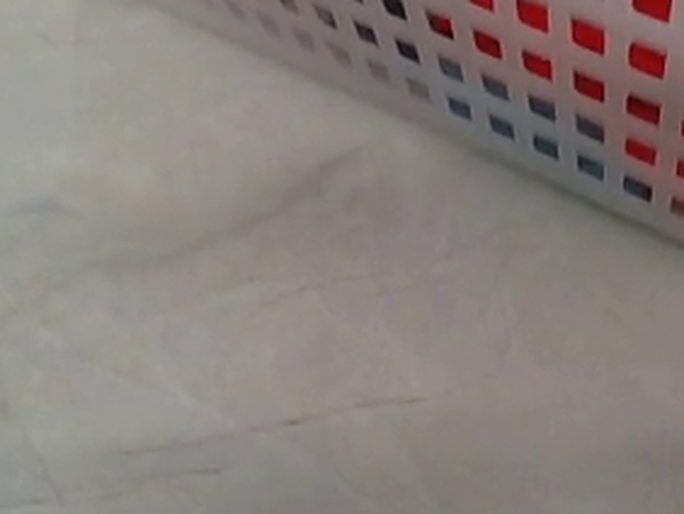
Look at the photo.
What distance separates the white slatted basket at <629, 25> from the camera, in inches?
5.8 inches
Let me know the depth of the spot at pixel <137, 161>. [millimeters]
231 millimeters
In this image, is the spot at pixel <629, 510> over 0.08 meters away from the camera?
yep
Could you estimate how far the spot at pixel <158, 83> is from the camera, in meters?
0.248 meters
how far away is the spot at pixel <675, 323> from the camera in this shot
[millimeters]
189 millimeters
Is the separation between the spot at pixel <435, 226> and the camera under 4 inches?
nope
